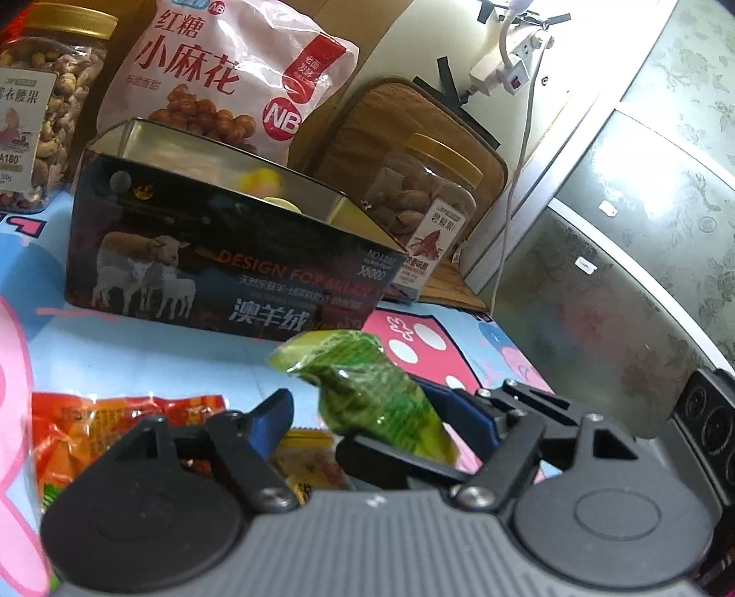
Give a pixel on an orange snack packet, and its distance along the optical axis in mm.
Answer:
(110, 427), 94 mm

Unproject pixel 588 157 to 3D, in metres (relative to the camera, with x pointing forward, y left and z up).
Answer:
(0.519, -0.412, 0.307)

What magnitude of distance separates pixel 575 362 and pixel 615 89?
56.7 cm

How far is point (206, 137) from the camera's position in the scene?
218 mm

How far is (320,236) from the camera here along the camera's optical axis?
0.182 m

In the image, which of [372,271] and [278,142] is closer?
[372,271]

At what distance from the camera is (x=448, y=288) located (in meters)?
0.544

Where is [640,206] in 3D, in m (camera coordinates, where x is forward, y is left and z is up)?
(0.454, -0.473, 0.195)

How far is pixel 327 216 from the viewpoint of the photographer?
1.004 feet

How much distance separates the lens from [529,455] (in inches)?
2.98

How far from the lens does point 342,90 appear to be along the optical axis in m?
0.342

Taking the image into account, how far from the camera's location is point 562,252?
1.844ft

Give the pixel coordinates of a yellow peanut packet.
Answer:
(308, 454)

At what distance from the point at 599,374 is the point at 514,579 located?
592 mm

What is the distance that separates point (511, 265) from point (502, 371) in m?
0.305

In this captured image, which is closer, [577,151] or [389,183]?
[389,183]

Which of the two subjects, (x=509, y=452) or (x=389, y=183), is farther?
(x=389, y=183)

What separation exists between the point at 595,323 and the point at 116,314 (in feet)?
2.103

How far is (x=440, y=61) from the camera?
1.209 ft
